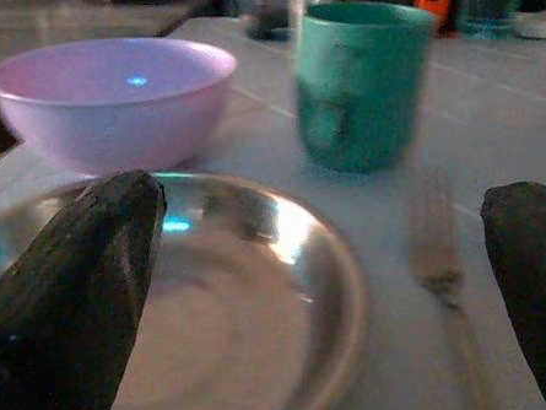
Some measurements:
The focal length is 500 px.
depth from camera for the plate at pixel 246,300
8.2 in
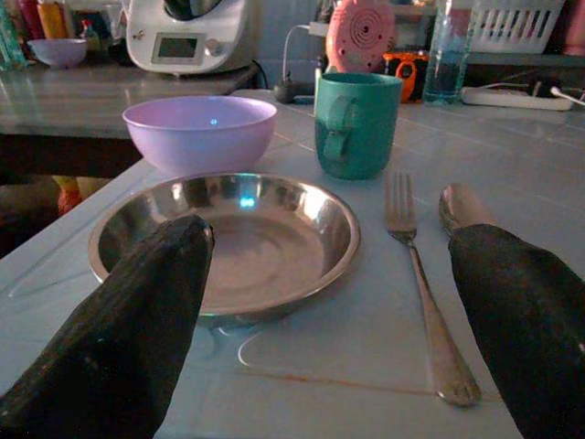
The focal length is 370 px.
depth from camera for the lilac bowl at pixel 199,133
11.5 in
